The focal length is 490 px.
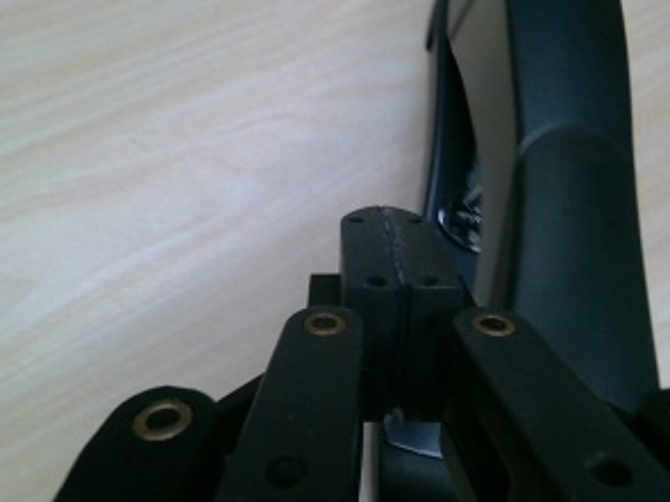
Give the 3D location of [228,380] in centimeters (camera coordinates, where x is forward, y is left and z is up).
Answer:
(17.7, 3.8, -4.6)

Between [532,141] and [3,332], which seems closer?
[532,141]

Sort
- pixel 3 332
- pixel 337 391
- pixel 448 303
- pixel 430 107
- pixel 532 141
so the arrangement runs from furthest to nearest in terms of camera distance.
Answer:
pixel 430 107
pixel 3 332
pixel 532 141
pixel 448 303
pixel 337 391

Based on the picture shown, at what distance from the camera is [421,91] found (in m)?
0.216

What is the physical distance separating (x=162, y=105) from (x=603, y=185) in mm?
169

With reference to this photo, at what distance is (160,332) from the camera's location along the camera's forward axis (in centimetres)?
18.1

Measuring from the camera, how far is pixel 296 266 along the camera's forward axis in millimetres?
191

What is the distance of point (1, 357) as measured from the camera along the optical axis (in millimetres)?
175

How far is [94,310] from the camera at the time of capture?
0.181m

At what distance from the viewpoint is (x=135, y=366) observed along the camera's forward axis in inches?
6.96

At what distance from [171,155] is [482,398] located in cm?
17.0

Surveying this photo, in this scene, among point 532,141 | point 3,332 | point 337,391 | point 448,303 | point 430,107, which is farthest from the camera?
point 430,107

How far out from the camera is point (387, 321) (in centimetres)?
8.5

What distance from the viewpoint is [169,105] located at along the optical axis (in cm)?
20.7

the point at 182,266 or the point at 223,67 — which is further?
the point at 223,67

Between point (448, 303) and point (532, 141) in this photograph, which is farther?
point (532, 141)

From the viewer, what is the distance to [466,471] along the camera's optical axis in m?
0.074

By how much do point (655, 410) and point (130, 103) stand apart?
208 mm

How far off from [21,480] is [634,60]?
304 mm

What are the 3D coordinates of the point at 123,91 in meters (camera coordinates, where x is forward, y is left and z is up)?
(0.207, 0.088, 0.066)

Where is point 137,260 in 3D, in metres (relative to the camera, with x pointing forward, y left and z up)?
(0.188, 0.074, -0.003)

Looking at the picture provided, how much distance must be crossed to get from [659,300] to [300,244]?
0.147m

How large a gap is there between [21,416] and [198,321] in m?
0.066
